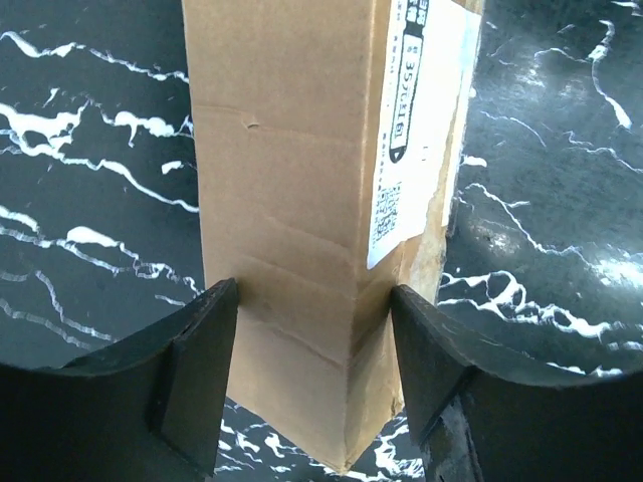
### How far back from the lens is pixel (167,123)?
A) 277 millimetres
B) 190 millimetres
B)

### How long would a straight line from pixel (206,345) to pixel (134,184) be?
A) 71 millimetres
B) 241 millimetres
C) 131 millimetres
C)

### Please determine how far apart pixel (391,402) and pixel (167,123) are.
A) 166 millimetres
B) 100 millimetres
A)

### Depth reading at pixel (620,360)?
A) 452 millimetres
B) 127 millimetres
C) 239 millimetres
C)

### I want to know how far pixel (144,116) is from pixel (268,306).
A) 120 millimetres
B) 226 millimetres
A)

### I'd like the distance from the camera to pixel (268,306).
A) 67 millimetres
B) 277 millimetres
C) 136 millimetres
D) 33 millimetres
C)

